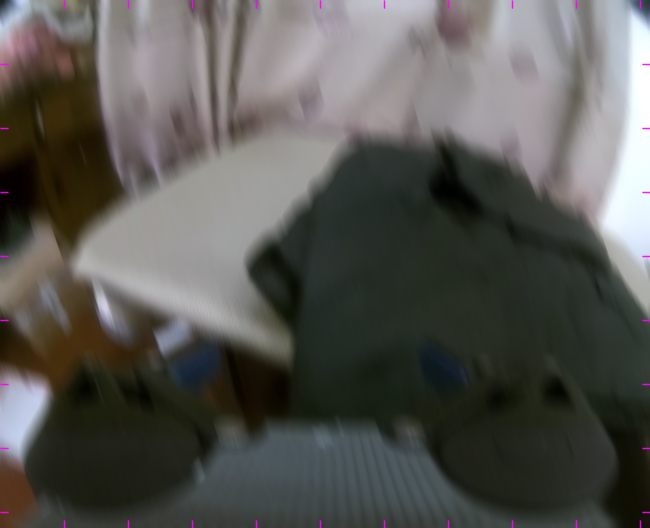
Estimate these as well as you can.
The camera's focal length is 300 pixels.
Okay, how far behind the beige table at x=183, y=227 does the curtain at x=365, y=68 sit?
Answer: 0.264 metres.
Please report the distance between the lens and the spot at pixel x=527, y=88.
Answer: 0.509 metres.
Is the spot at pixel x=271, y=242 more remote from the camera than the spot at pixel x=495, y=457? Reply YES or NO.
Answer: YES.
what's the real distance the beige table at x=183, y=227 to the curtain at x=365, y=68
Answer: 0.584 metres.
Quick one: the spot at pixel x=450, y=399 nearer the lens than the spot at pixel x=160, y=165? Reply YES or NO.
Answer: YES.
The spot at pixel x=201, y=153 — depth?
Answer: 0.768 metres.
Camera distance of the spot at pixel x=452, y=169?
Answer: 0.389 metres.
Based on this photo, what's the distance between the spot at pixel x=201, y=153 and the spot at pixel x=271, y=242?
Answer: 0.694 metres.
